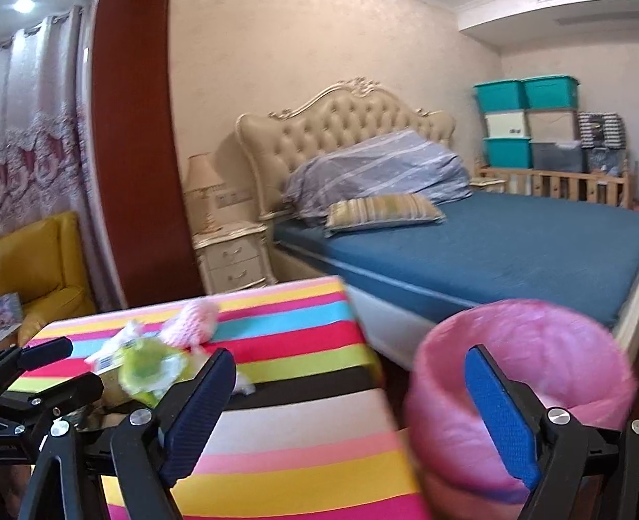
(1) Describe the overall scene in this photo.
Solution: This is a bedroom with a large bed that has a tufted, ornate headboard, a bedside cabinet, and storage boxes stacked in the far corner. In the foreground, a surface covered with a brightly striped cloth holds a few crumpled items, next to a bin with a pink liner. Black gripper parts with blue pads reach in from the lower edges.
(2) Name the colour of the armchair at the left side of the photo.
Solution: The armchair is mustard yellow.
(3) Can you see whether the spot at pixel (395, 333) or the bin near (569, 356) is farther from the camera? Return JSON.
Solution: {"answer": "spot at pixel (395, 333)"}
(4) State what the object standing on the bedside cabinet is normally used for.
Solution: It is a lamp, normally used to light the area beside the bed.
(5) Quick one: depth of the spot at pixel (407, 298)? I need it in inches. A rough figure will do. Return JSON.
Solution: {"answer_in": 39}
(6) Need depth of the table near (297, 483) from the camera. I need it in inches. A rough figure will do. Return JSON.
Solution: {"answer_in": 8}
